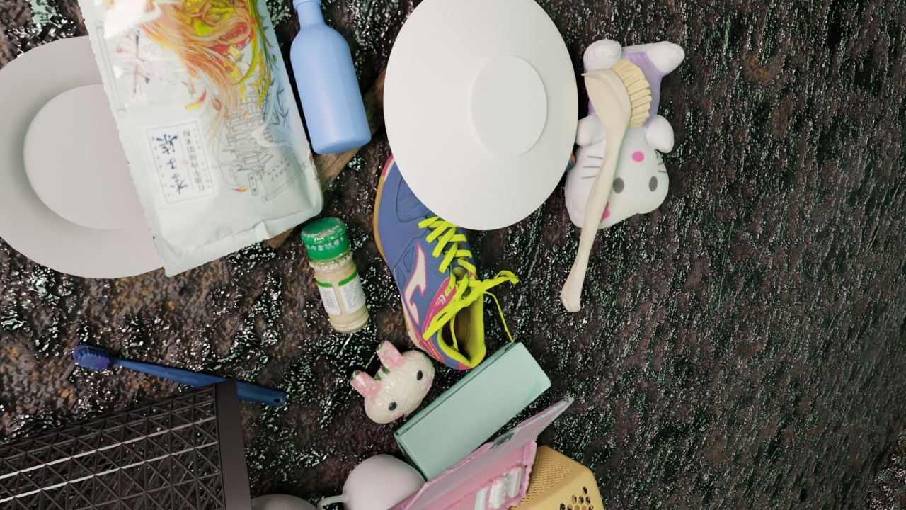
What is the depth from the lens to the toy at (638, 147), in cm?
74.3
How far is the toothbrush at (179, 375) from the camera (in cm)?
55.9
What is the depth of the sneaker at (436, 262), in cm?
64.4
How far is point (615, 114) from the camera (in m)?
0.654
